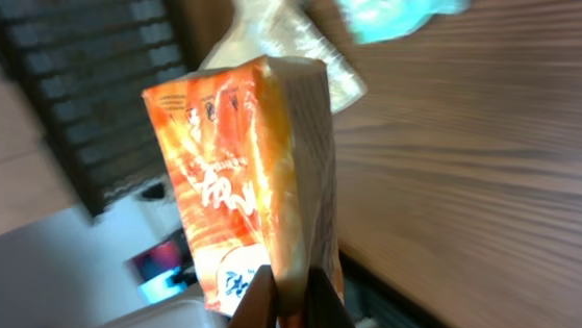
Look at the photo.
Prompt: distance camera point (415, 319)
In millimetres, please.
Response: Approx. 348 mm.

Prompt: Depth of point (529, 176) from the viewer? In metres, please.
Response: Approx. 0.188 m.

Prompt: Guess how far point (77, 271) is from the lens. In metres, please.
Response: Approx. 2.892 m.

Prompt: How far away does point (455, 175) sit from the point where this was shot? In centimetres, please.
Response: Approx. 23.3 cm.

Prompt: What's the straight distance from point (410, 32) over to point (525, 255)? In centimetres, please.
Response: Approx. 16.1 cm.

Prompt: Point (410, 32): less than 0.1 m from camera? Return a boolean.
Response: False

